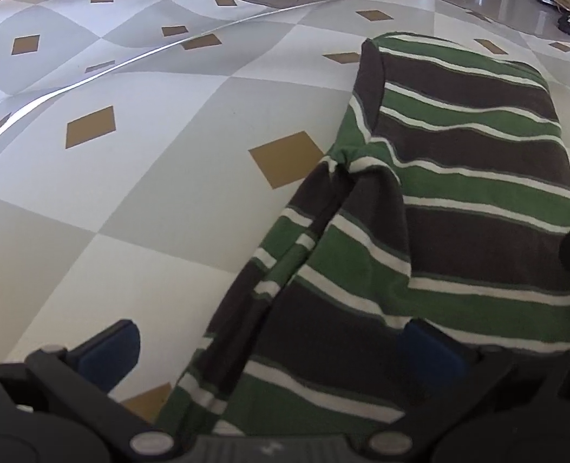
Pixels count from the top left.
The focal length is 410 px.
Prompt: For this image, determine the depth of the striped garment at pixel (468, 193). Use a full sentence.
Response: From the viewpoint of this photo, the striped garment at pixel (468, 193) is 8.2 inches away.

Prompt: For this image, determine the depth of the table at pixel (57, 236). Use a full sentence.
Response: The distance from the camera to the table at pixel (57, 236) is 8.5 inches.

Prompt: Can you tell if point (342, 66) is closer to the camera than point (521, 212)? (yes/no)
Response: no

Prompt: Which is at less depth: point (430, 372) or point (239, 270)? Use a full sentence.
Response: Between point (239, 270) and point (430, 372), the nearer to the camera turns out to be point (430, 372).

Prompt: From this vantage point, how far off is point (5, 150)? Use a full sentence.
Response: The range from the camera to point (5, 150) is 11.5 inches.

